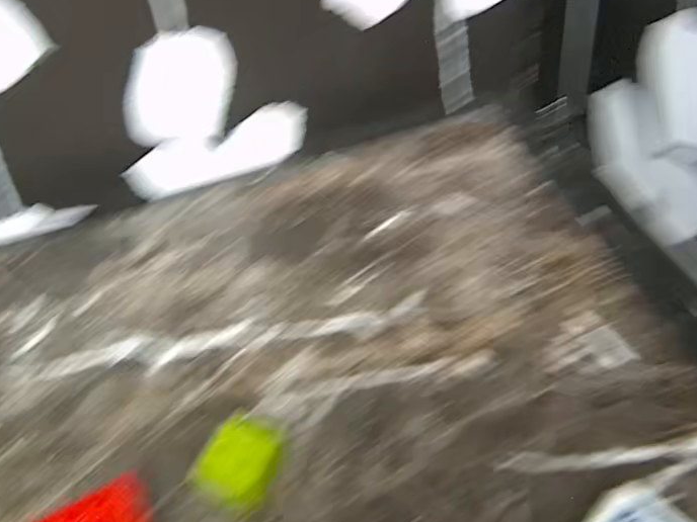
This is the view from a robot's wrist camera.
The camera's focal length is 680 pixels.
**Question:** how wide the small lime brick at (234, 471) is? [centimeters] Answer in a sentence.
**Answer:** A grasp on the small lime brick at (234, 471) requires a jaw opening of about 3.7 cm.

